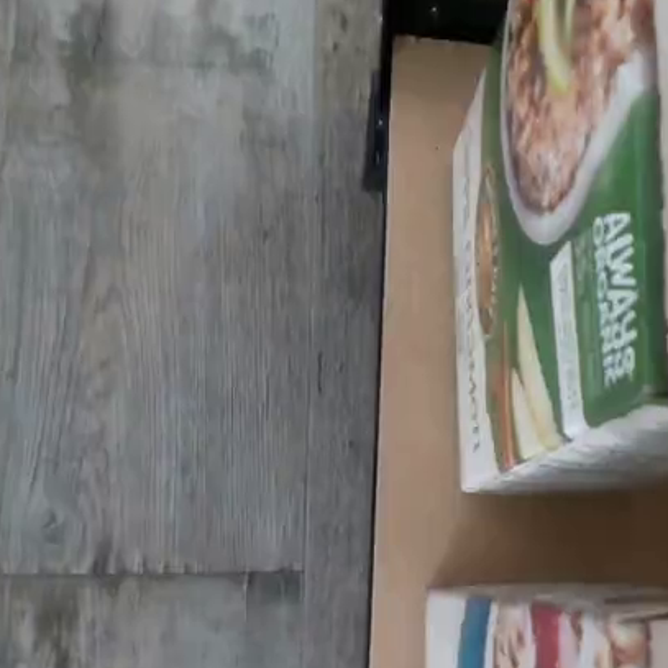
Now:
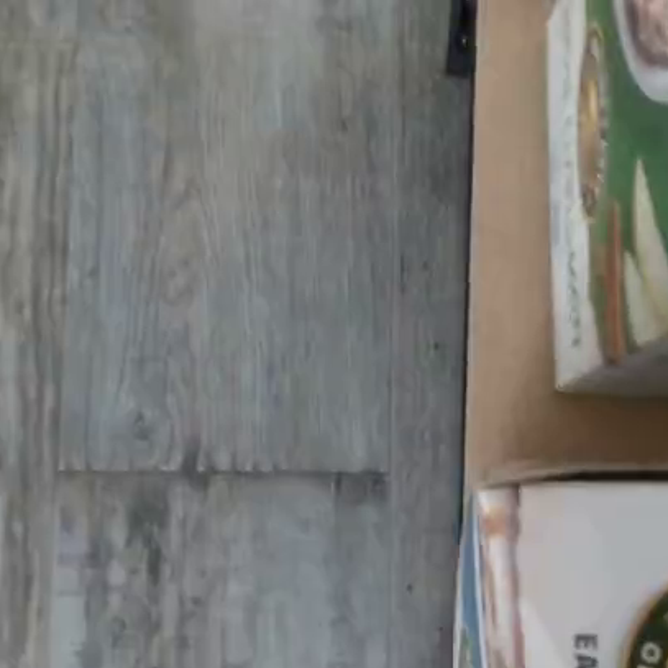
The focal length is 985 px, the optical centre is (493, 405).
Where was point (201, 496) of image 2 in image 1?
[111, 598]
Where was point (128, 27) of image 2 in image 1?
[55, 139]
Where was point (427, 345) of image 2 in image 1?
[342, 445]
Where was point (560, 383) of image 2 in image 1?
[465, 485]
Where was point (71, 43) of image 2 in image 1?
out of view
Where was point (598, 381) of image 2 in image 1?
[497, 484]
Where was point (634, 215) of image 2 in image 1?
[519, 339]
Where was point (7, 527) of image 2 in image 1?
out of view
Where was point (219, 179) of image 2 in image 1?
[140, 285]
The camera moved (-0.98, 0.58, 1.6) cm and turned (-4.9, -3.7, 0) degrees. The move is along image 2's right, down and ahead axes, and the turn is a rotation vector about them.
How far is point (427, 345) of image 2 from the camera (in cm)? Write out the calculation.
In image 1: (342, 445)
Lens distortion: small
Without the rotation = (342, 445) rotated by (4.9, 3.7, 0) degrees = (407, 361)
Disparity in x = 407 - 427 = -20 px
Pixels from centre = 407 - 493 = -86 px
Depth = (focal length * move right - pixels from centre * move ahead) / disparity = (985 * (-0.98) - (-86) * 1.6) / (-20) = (-965.3 - (-137.6)) / (-20) = -827.7 / (-20) = 41.4 cm
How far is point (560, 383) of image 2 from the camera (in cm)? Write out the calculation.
In image 1: (465, 485)
Lens distortion: small
Without the rotation = (465, 485) rotated by (4.9, 3.7, 0) degrees = (529, 401)
Disparity in x = 529 - 560 = -31 px
Pixels from centre = 529 - 493 = 36 px
Depth = (focal length * move right - pixels from centre * move ahead) / disparity = (985 * (-0.98) - 36 * 1.6) / (-31) = (-965.3 - 57.6) / (-31) = -1022.9 / (-31) = 33.0 cm
